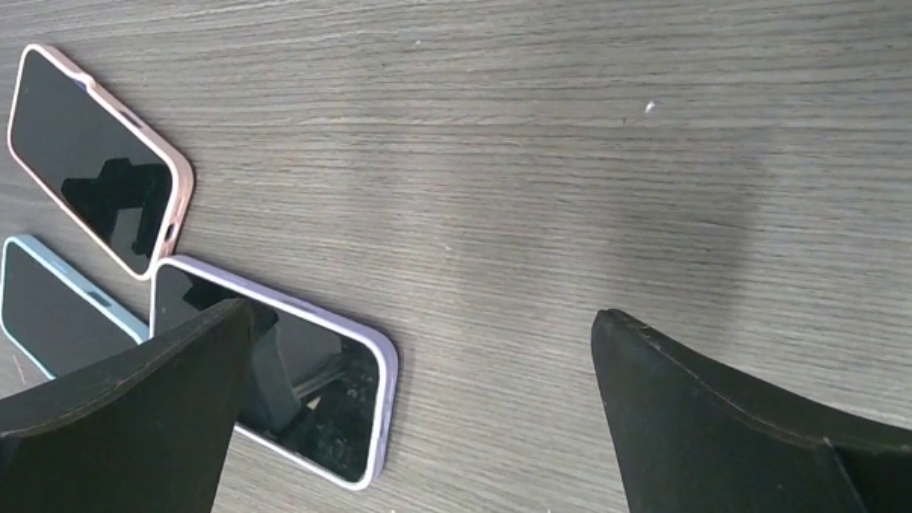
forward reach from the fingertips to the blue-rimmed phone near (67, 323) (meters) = 0.11
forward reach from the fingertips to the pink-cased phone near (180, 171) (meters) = 0.14
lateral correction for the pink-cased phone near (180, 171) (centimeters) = 12 left
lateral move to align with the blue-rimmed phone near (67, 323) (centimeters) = 22 left
